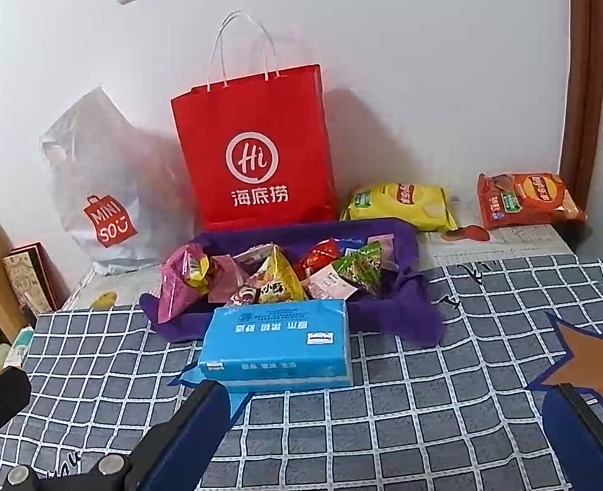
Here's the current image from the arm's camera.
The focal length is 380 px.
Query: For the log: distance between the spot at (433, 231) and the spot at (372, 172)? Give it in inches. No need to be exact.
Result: 7
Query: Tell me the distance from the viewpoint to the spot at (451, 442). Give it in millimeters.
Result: 295
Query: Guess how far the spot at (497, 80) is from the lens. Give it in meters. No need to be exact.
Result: 0.58
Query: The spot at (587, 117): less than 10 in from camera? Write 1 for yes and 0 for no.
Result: 0
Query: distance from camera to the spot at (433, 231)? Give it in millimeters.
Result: 606
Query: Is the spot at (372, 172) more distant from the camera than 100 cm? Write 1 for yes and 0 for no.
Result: 0
